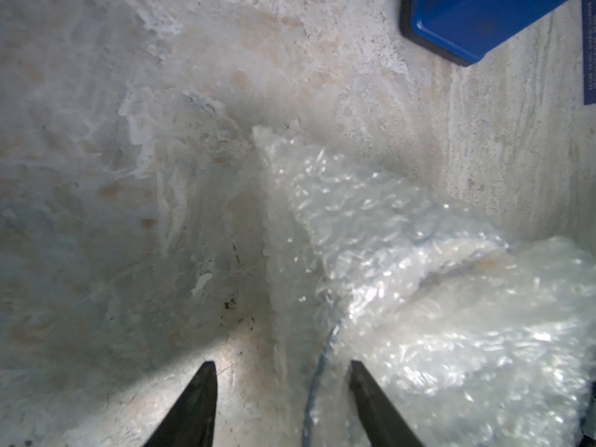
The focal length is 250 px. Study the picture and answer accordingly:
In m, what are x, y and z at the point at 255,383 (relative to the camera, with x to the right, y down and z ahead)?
(-0.022, 0.076, 0.126)

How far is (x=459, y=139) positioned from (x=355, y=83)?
0.093 meters

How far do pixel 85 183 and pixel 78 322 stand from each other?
51 millimetres

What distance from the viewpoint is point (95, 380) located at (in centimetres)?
9.5

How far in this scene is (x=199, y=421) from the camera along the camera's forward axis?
7.3 centimetres

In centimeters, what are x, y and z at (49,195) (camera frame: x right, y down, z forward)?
(-9.2, -1.0, 8.6)

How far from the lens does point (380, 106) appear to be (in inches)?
5.96

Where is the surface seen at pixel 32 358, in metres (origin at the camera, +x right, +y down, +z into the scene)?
(-0.100, 0.047, 0.086)

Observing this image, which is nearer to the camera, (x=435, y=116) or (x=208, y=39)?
(x=208, y=39)

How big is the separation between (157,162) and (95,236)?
36 millimetres

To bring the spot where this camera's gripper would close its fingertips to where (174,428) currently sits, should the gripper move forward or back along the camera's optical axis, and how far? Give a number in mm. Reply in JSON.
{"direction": "back", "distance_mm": 33}

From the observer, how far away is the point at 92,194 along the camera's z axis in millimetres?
92

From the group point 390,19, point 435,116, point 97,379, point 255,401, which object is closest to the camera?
point 97,379

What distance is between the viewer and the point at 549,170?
0.798ft

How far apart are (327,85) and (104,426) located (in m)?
0.180

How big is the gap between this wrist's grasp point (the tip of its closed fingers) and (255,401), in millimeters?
49

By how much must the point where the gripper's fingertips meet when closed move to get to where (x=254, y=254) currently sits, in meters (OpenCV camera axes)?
(-0.014, -0.037, 0.027)

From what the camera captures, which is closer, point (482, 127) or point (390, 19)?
point (390, 19)

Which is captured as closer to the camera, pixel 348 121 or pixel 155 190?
pixel 155 190

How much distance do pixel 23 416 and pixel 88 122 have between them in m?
0.107

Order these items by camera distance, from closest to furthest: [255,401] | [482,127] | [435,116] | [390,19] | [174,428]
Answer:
[174,428] < [255,401] < [390,19] < [435,116] < [482,127]

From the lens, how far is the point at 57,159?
0.086 meters

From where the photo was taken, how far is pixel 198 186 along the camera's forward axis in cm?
10.9

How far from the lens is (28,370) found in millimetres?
85

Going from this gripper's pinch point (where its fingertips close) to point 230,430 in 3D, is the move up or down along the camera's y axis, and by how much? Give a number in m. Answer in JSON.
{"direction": "down", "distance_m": 0.045}

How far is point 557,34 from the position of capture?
0.759 feet

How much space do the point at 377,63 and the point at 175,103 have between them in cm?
11.4
